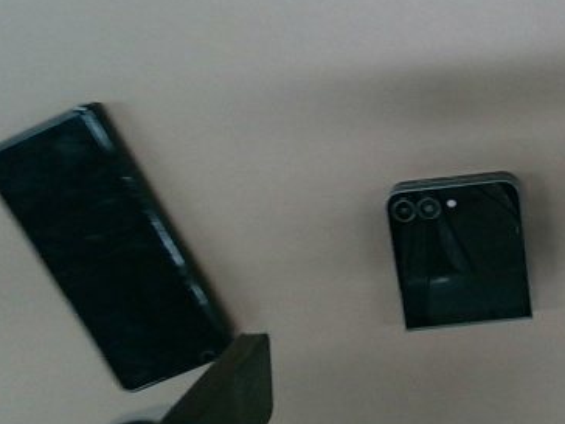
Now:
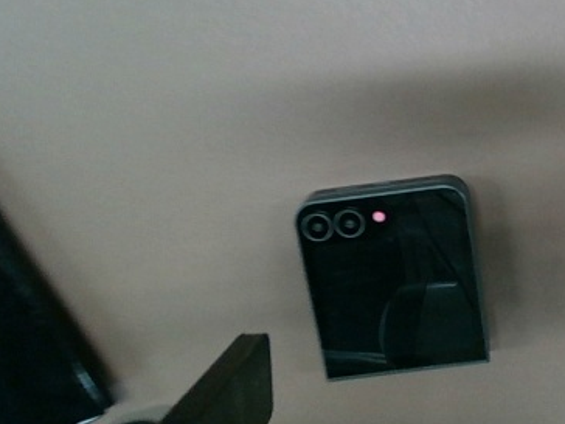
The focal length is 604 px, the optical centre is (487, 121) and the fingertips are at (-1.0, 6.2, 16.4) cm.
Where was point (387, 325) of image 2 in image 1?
[454, 288]
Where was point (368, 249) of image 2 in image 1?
[442, 227]
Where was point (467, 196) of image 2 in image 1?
[520, 187]
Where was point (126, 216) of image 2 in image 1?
[249, 197]
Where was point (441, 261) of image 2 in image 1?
[498, 238]
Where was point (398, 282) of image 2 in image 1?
[464, 254]
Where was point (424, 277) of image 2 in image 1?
[484, 250]
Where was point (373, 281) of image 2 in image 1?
[445, 253]
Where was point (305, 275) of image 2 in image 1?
[392, 246]
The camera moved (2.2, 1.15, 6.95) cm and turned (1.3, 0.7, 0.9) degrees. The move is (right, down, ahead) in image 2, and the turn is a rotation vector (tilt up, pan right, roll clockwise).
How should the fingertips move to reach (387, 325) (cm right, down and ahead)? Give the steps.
Same point in image 1: (454, 288)
Lens distortion: small
With the camera's turn undone = (454, 288) rotated by (-1.3, -0.7, -0.9) degrees = (449, 304)
Disparity in x = 449 - 387 = 62 px
Pixels from centre = 449 - 487 = -38 px
Depth = (focal length × move right - pixels from centre × move ahead) / disparity = (604 × 2.2 - (-38) × 6.95) / 62 = (1328.8 - (-264.1)) / 62 = 1592.9 / 62 = 25.7 cm
Right of the camera = (x - centre x) × depth / focal length = (387 - 487) × 25.7 / 604 = -4.3 cm
Down from the camera = (y - centre y) × depth / focal length = (325 - 121) × 25.7 / 604 = 8.7 cm
Offset = (right, down, depth) - fingertips = (-4.3, 8.7, 25.7) - (-1.0, 6.2, 16.4) = (-3.3, 2.5, 9.3) cm
Between the fingers? no
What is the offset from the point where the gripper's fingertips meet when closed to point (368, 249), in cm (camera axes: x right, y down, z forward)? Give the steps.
Same point in image 1: (442, 227)
Lens distortion: small
With the camera's turn undone = (442, 227) rotated by (-1.3, -0.7, -0.9) degrees = (436, 242)
Disparity in x = 436 - 368 = 68 px
Pixels from centre = 436 - 487 = -51 px
Depth = (focal length × move right - pixels from centre × move ahead) / disparity = (604 × 2.2 - (-51) × 6.95) / 68 = (1328.8 - (-354.45)) / 68 = 1683.25 / 68 = 24.8 cm
Right of the camera = (x - centre x) × depth / focal length = (368 - 487) × 24.8 / 604 = -4.9 cm
Down from the camera = (y - centre y) × depth / focal length = (249 - 121) × 24.8 / 604 = 5.3 cm
Offset = (right, down, depth) - fingertips = (-4.9, 5.3, 24.8) - (-1.0, 6.2, 16.4) = (-3.9, -0.9, 8.4) cm
Between the fingers? no
